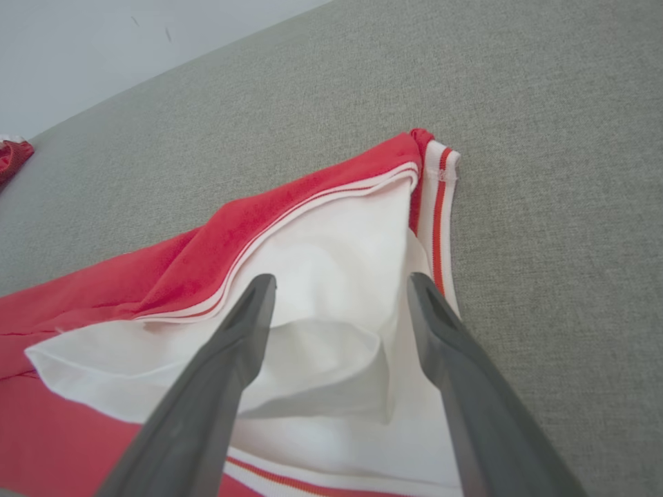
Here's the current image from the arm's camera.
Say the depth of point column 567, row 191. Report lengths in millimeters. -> approx. 132 mm
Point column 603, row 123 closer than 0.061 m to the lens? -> nope
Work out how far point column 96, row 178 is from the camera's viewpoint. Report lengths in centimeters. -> approx. 30.3 cm
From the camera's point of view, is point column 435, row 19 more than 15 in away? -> nope
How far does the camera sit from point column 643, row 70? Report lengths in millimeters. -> approx. 142 mm
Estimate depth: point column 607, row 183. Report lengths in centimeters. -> approx. 12.6 cm
